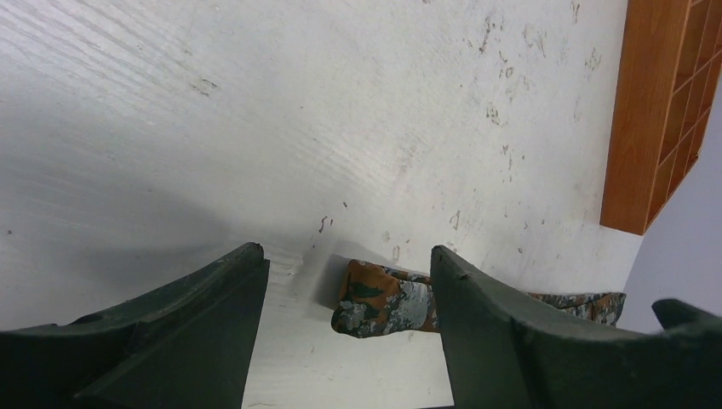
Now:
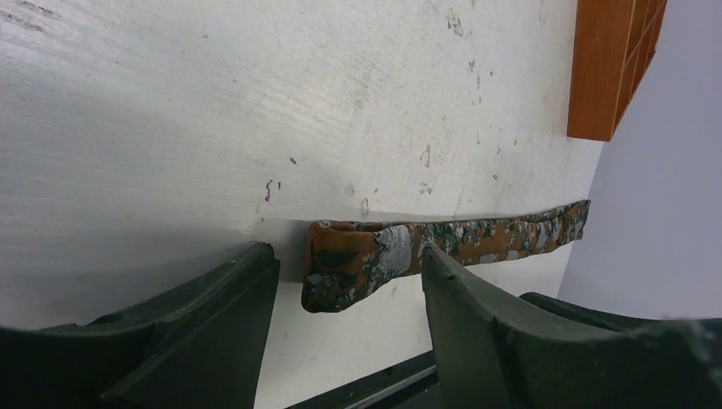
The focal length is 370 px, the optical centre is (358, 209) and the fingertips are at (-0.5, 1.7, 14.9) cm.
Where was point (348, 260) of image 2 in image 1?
[375, 295]
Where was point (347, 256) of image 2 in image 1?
[375, 292]
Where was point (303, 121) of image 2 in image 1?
[358, 175]
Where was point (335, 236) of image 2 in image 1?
[368, 273]
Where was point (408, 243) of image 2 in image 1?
[425, 300]
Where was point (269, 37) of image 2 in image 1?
[344, 112]
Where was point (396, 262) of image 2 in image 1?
[412, 314]
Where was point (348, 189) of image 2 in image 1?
[384, 235]
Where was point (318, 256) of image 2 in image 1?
[352, 287]
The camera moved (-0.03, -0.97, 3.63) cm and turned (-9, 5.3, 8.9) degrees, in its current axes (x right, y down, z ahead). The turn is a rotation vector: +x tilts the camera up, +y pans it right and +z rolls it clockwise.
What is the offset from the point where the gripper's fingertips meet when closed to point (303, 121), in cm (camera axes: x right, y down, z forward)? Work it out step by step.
Same point in image 1: (358, 175)
Lens distortion: small
Without the rotation = (358, 175) rotated by (9, -5.3, -8.9) degrees = (313, 118)
Shift in x = 313 − 303 = 10 px
Pixels from centre = 313 − 358 = -45 px
Depth = (focal length × move right − pixels from centre × move ahead) ÷ shift = (370 × (-0.03) − (-45) × 3.63) ÷ 10 = (-11.1 − (-163.35)) ÷ 10 = 152.25 ÷ 10 = 15.2 cm
Right of the camera = (x − centre x) × depth ÷ focal length = (303 − 358) × 15.2 ÷ 370 = -2.3 cm
Down from the camera = (y − centre y) × depth ÷ focal length = (121 − 209) × 15.2 ÷ 370 = -3.6 cm
Offset = (right, down, depth) − fingertips = (-2.3, -3.6, 15.2) − (-0.5, 1.7, 14.9) = (-1.8, -5.3, 0.3) cm
Would closing now pinch that exact spot? no
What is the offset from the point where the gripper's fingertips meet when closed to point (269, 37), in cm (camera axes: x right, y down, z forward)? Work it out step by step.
Same point in image 1: (344, 112)
Lens distortion: small
Without the rotation = (344, 112) rotated by (9, -5.3, -8.9) degrees = (287, 52)
Shift in x = 287 − 269 = 18 px
Pixels from centre = 287 − 358 = -71 px
Depth = (focal length × move right − pixels from centre × move ahead) ÷ shift = (370 × (-0.03) − (-71) × 3.63) ÷ 18 = (-11.1 − (-257.73)) ÷ 18 = 246.63 ÷ 18 = 13.7 cm
Right of the camera = (x − centre x) × depth ÷ focal length = (269 − 358) × 13.7 ÷ 370 = -3.3 cm
Down from the camera = (y − centre y) × depth ÷ focal length = (37 − 209) × 13.7 ÷ 370 = -6.4 cm
Offset = (right, down, depth) − fingertips = (-3.3, -6.4, 13.7) − (-0.5, 1.7, 14.9) = (-2.8, -8.1, -1.2) cm
Would closing now pinch that exact spot? no
